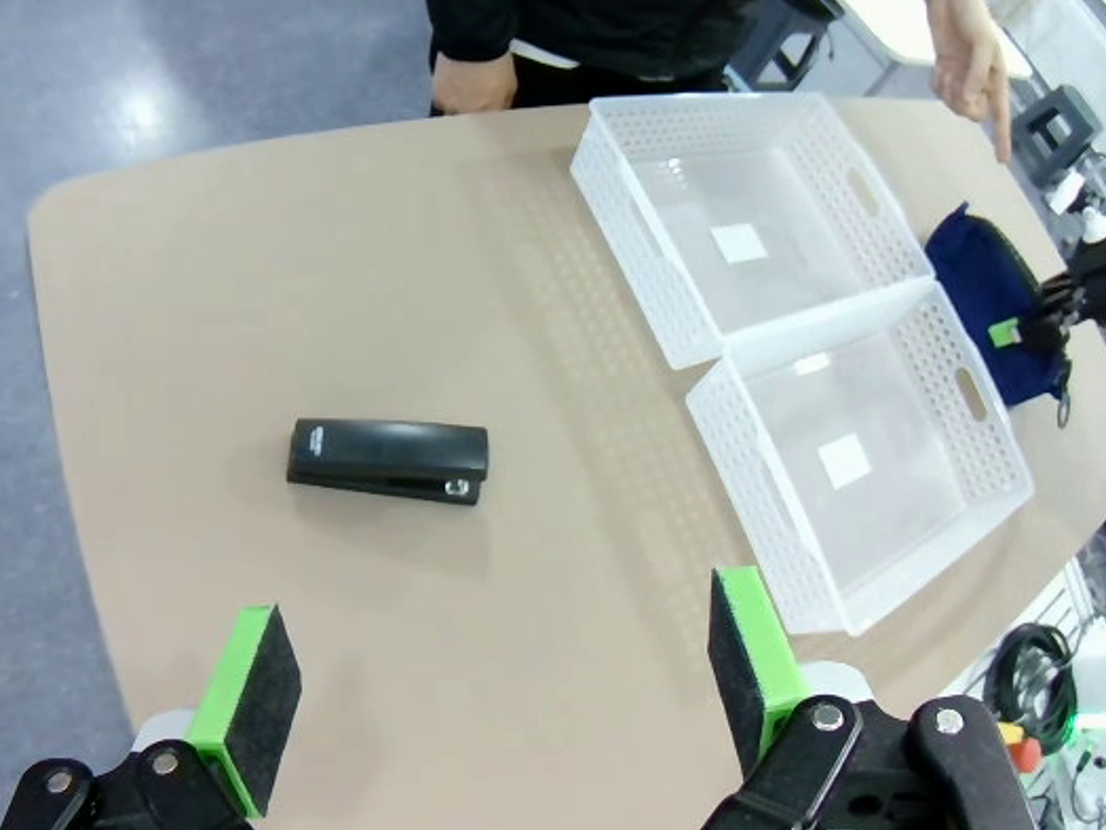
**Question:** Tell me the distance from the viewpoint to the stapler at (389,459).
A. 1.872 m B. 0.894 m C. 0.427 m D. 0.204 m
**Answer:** C. 0.427 m

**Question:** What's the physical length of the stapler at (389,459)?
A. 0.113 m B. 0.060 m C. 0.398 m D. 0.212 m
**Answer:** A. 0.113 m

